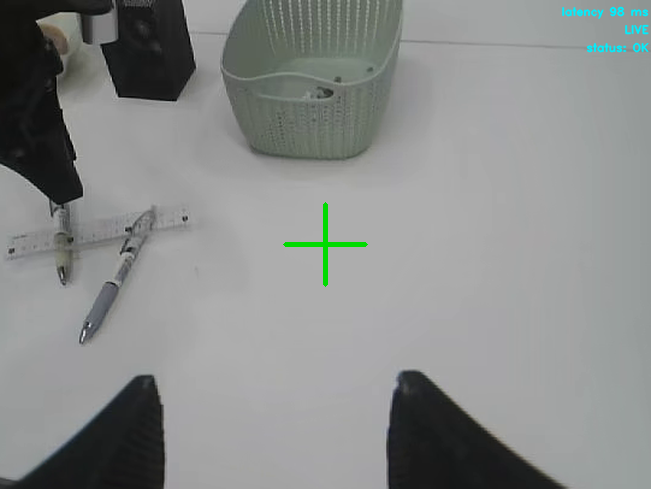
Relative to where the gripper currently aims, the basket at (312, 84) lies 4.4 centimetres right and 0.3 centimetres up.
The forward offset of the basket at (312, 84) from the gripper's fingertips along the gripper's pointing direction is 43.9 centimetres.
